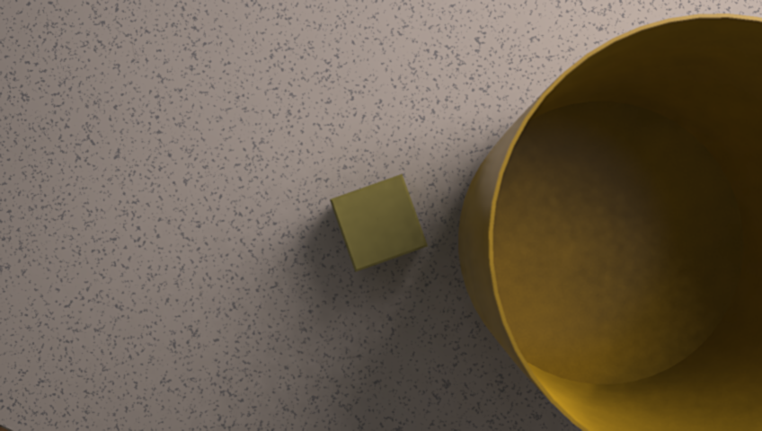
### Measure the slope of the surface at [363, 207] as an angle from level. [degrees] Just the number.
0

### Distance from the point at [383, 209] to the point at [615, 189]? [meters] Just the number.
0.130

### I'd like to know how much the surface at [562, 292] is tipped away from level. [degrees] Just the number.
0

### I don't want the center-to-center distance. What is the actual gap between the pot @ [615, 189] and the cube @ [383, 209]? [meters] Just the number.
0.017

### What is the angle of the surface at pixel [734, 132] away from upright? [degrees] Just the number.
3

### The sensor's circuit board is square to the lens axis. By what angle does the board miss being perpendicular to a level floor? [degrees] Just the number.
88

